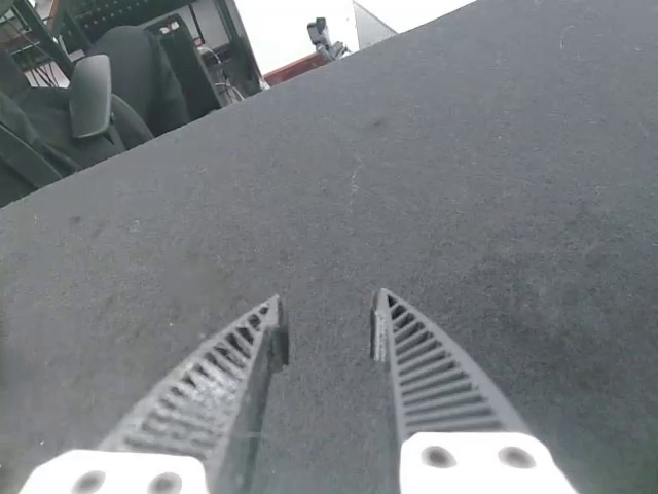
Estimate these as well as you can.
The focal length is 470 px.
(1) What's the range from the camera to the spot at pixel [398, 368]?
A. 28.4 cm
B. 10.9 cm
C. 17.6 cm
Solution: B.
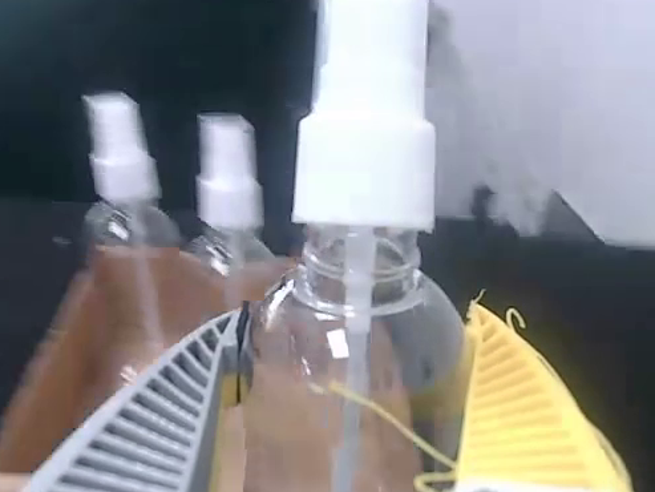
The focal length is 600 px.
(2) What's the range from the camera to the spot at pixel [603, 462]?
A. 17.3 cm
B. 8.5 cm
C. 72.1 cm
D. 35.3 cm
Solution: B.
